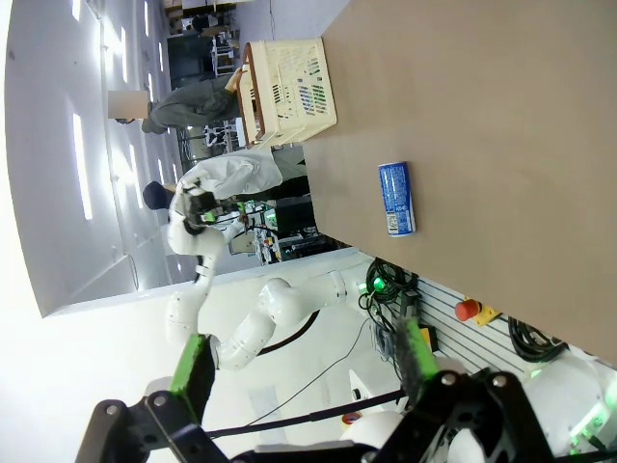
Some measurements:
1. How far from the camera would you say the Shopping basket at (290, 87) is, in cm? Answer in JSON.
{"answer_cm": 84.7}
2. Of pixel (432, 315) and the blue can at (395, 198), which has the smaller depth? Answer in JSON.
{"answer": "blue can at (395, 198)"}
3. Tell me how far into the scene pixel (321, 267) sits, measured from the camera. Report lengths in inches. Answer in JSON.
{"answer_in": 73.5}
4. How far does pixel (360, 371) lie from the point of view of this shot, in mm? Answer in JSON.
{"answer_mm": 1284}
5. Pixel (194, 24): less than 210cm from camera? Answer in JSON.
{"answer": false}
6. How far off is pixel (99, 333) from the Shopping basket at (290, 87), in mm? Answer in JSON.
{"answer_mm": 1673}
